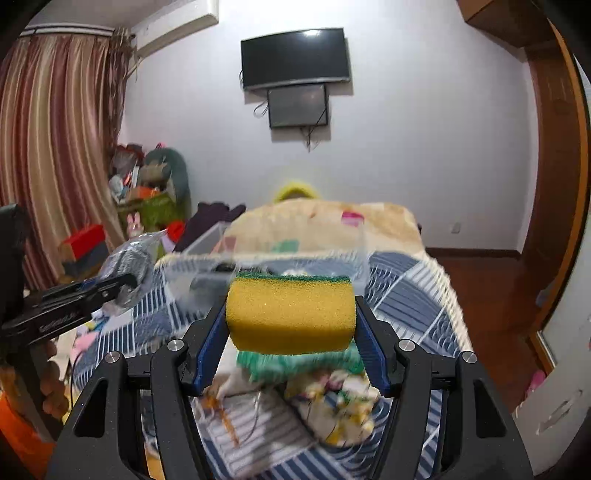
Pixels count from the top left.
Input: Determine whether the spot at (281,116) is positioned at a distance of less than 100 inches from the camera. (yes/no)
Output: Yes
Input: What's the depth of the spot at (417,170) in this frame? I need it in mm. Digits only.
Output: 1343
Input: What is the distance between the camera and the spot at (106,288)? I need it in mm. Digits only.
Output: 146
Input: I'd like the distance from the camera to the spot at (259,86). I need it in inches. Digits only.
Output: 49.2
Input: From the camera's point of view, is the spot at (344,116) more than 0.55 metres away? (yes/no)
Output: Yes
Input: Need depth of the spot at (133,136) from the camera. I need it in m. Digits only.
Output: 1.614
